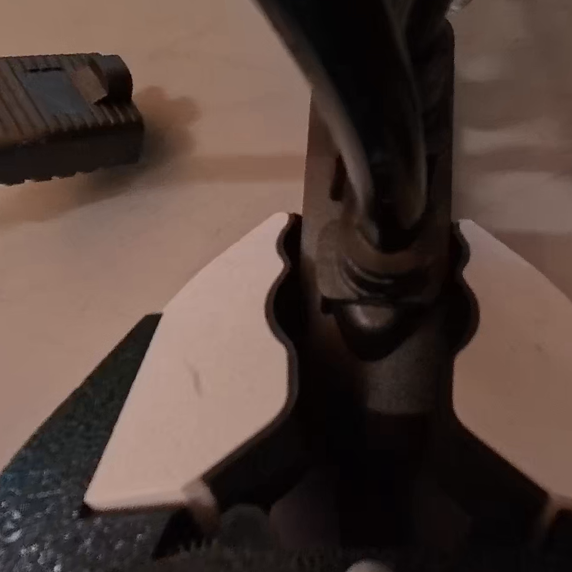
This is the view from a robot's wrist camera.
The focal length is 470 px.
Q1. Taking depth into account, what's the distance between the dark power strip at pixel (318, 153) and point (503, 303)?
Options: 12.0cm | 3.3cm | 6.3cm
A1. 6.3cm

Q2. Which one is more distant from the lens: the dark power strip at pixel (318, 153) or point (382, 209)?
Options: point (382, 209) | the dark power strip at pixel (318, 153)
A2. the dark power strip at pixel (318, 153)

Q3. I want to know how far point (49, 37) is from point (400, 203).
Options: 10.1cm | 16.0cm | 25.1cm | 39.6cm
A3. 16.0cm

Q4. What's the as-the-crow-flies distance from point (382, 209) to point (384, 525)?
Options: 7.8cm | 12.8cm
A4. 7.8cm

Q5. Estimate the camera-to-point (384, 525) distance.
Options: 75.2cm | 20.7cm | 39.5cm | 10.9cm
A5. 10.9cm

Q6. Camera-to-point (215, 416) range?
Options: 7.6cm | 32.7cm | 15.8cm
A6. 7.6cm

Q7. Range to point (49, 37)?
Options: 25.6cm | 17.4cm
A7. 17.4cm

